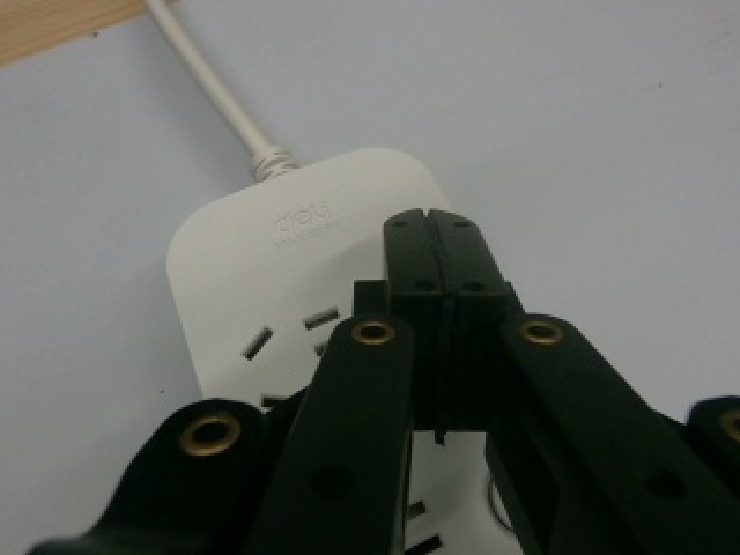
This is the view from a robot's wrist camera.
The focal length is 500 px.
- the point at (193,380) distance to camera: 14 cm
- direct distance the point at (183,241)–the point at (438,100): 11 cm
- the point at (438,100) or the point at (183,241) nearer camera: the point at (183,241)
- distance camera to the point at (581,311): 14 cm
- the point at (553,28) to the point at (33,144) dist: 19 cm
